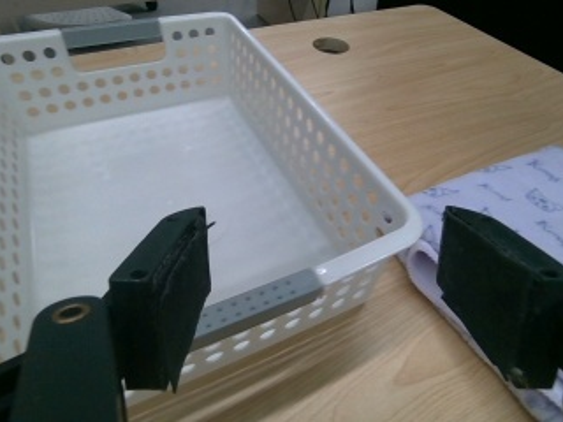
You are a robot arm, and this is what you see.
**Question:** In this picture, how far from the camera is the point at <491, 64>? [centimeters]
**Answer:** 49.5 cm.

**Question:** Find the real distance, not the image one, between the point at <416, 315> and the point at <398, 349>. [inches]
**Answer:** 1.1 in.

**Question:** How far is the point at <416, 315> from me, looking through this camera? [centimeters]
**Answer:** 24.3 cm.

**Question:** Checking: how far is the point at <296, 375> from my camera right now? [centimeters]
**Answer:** 21.4 cm.

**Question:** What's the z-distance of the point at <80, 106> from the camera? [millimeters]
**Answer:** 345 mm.

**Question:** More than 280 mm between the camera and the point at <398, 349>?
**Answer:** No.

